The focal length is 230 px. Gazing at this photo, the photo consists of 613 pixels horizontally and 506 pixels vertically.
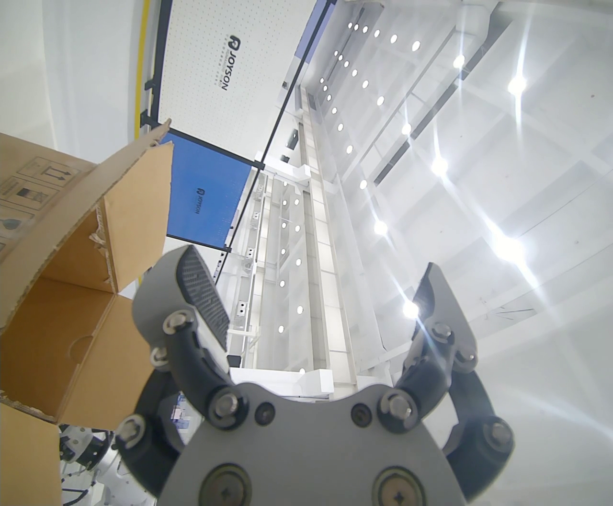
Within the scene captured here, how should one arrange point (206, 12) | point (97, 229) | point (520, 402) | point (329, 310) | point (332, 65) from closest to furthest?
1. point (97, 229)
2. point (206, 12)
3. point (520, 402)
4. point (329, 310)
5. point (332, 65)

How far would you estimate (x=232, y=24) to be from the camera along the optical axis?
5.259 ft

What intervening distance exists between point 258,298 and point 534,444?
6.62m

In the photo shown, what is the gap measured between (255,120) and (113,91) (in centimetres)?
109.7

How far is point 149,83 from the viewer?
75.63 inches

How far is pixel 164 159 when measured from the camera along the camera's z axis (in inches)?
13.67

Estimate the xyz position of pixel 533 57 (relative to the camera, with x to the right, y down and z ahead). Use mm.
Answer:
(3267, -2906, 2931)

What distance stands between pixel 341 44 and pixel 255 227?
7.19 metres

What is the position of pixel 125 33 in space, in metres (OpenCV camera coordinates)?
(-1.226, -1.429, 1.335)

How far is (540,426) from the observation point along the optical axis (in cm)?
243.2

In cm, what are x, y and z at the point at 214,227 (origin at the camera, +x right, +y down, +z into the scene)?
(-131.6, -33.5, 303.8)

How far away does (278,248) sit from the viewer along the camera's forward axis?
26.565 ft

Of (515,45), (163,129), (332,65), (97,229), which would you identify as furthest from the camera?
(332,65)

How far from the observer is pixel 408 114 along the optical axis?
507.4 centimetres

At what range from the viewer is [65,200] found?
0.19m

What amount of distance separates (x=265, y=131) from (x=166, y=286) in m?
2.52

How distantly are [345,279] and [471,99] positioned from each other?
175.71 inches

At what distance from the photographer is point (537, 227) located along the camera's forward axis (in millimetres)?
3010

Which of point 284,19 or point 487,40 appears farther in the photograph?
point 487,40

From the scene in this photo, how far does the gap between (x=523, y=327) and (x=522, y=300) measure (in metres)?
0.41

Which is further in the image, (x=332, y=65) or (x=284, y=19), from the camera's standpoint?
(x=332, y=65)

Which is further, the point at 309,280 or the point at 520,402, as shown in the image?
the point at 309,280

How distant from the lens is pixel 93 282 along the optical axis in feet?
1.34
